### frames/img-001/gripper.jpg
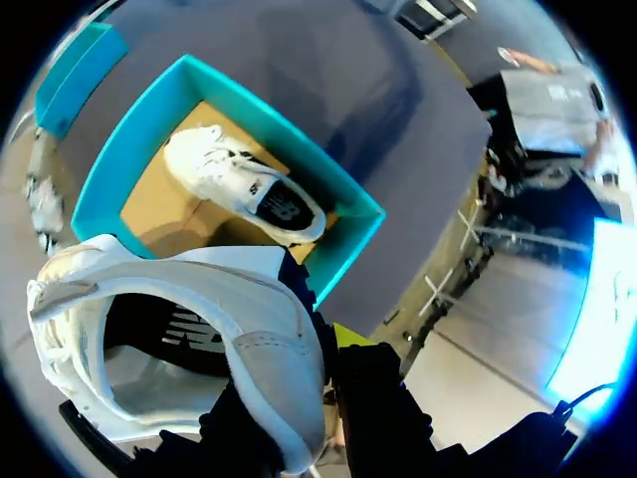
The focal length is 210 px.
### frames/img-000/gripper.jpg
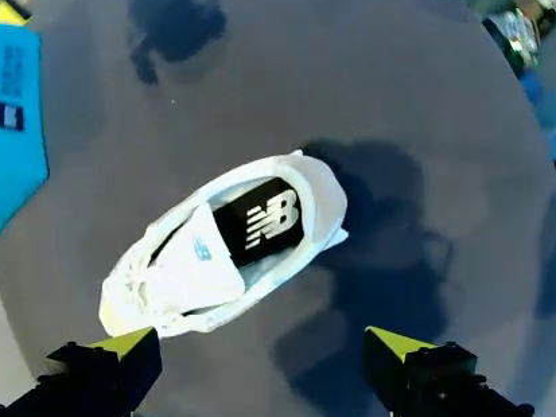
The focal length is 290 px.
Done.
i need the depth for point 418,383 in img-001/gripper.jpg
approximately 1.246 metres

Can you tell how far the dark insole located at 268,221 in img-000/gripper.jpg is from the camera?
approximately 0.237 metres

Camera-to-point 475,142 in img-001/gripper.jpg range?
approximately 0.461 metres

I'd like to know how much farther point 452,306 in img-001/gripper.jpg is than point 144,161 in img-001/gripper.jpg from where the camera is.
approximately 1.139 metres

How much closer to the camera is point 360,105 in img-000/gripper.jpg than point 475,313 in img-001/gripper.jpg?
0.893 metres

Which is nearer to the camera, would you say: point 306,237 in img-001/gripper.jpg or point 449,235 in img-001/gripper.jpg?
point 306,237 in img-001/gripper.jpg

